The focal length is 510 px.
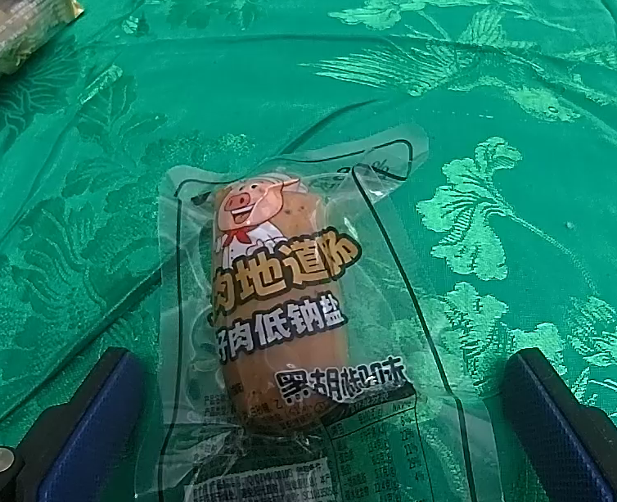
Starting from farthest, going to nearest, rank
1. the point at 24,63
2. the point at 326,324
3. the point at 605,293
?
1. the point at 24,63
2. the point at 605,293
3. the point at 326,324

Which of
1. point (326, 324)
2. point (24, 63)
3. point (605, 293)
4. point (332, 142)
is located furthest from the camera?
point (24, 63)

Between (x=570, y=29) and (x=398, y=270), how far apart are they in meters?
0.16

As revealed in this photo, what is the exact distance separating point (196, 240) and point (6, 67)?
0.427ft

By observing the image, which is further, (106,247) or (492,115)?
(492,115)

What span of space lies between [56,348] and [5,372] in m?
0.02

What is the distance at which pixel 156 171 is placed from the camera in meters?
0.16

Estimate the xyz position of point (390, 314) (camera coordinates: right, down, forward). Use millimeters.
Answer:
(21, 16, 127)

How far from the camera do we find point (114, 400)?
0.317ft

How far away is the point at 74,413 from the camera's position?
3.33 inches

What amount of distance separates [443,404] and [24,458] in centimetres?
9.0

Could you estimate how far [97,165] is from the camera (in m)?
0.16

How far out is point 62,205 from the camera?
151 millimetres

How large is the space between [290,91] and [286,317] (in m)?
0.10

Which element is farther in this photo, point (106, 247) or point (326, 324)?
point (106, 247)

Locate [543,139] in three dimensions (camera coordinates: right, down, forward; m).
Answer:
(0.082, -0.038, 0.159)

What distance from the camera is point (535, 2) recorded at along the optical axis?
8.45 inches

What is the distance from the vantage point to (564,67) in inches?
7.22

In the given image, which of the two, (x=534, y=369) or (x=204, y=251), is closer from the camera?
(x=534, y=369)

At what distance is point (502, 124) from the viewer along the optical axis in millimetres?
164

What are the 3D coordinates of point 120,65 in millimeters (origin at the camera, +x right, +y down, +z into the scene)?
(-79, -77, 192)

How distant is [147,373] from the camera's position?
4.68 inches

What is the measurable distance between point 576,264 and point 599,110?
78mm
